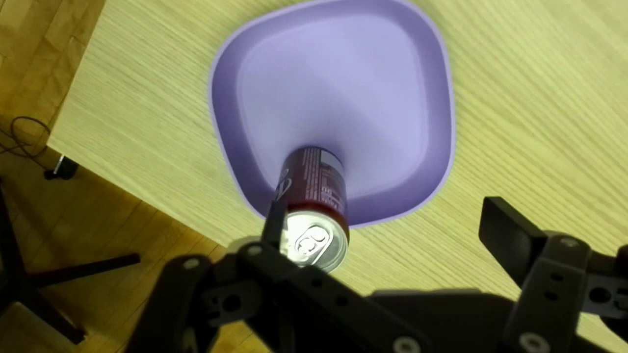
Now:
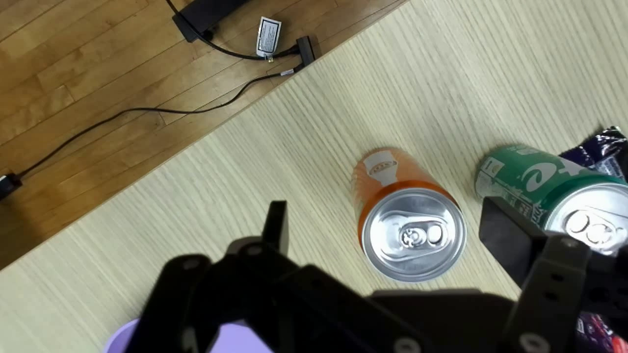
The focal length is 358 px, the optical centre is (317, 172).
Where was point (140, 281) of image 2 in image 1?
[213, 23]
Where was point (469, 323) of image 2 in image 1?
on the gripper
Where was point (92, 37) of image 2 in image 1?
out of view
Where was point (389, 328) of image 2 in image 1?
on the gripper
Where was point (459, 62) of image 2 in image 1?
out of view
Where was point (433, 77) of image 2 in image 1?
out of view
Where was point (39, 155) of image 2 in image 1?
hidden
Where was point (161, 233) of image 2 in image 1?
out of view
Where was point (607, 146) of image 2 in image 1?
out of view
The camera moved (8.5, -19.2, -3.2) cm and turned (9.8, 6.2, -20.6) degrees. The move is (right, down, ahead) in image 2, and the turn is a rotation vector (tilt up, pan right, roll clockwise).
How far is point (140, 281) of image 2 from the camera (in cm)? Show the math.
Same point in image 1: (213, 23)
Lens distortion: small
With the camera's turn undone = (213, 23) rotated by (-9.8, -6.2, 20.6) degrees = (226, 54)
Shift in y = 54 - 281 = -227 px
Pixels from centre = 54 - 172 = -118 px
Depth = (focal length * move down - pixels from centre * move ahead) / shift = (358 * (-19.2) - (-118) * (-3.2)) / (-227) = (-6873.6 - 377.6) / (-227) = -7251.2 / (-227) = 31.9 cm
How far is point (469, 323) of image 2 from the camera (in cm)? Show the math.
Same point in image 1: it moves with the camera, so can't triangulate
Estimated depth: about 8.3 cm
